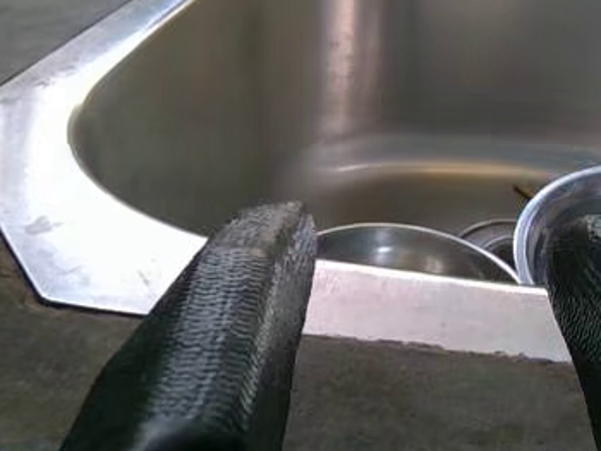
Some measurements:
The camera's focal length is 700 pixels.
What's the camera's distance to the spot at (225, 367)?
65 mm
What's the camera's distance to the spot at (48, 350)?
141 mm
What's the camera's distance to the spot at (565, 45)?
547 mm
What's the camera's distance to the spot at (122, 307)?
151 mm
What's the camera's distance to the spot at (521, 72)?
566 mm
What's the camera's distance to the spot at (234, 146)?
433 mm
